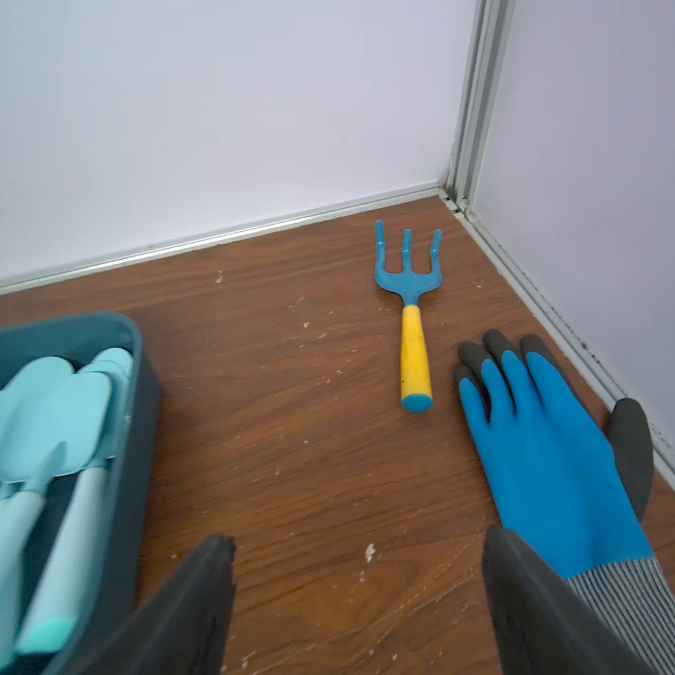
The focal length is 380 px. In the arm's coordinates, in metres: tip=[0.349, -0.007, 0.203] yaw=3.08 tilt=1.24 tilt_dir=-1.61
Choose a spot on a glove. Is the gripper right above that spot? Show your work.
Glove: pixel (556, 479)
Spot straight below the gripper: (368, 663)
Error right in the image ≈ 0.139 m
Error up in the image ≈ 0.097 m
Image right, in the arm's axes = (cos(yaw), sin(yaw)) = (cos(3.08), sin(3.08)) = (-0.998, 0.062)
Image up, in the arm's axes = (-sin(yaw), cos(yaw)) = (-0.062, -0.998)
Move = error right × image right + error up × image up = 0.139 × (-0.998, 0.062) + 0.097 × (-0.062, -0.998) = (-0.145, -0.088) m
Target = tip + move = (0.349, -0.007) + (-0.145, -0.088) = (0.204, -0.095) m
Length of the move = √((-0.145)² + (-0.088)²) = 0.170 m
Lined up (within 0.02 m)? 0.170 ≥ 0.02, so no
